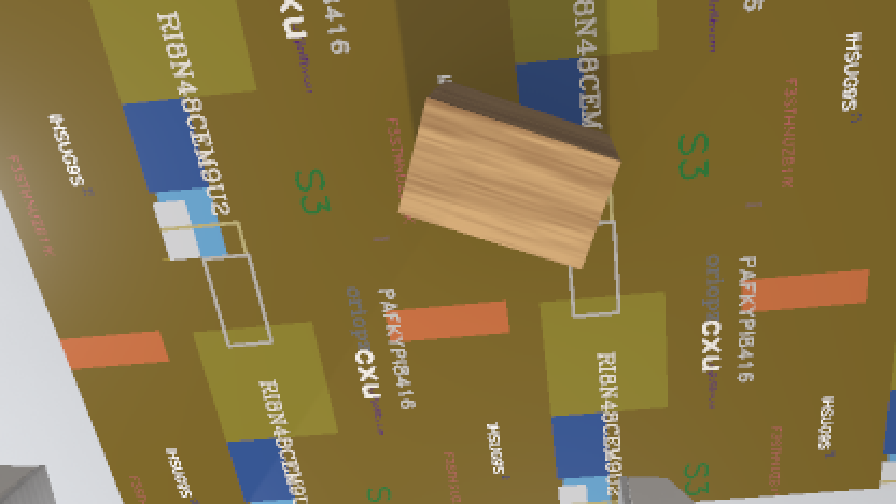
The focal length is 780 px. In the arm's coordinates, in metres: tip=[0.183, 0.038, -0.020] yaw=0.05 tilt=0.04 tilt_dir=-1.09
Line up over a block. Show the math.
Block: pixel (509, 175)
Where the gripper would land: (399, 333)
Gap right in the picture ≈ 0.029 m
Gap up in the picture ≈ 0.047 m
Picture right, in the arm's axes = (cos(yaw), sin(yaw)) = (cos(0.05), sin(0.05)) = (0.999, 0.050)
Picture up, in the arm's axes = (-sin(yaw), cos(yaw)) = (-0.050, 0.999)
Move = gap right * picture right + gap up * picture up = 0.029 * (0.999, 0.050) + 0.047 * (-0.050, 0.999) = (0.027, 0.048) m
Target = tip + move = (0.183, 0.038) + (0.027, 0.048) = (0.210, 0.086) m
Length of the move = sqrt(0.027^2 + 0.048^2) = 0.055 m
Lined up before moving (within 0.02 m)? 0.055 >= 0.02, so no
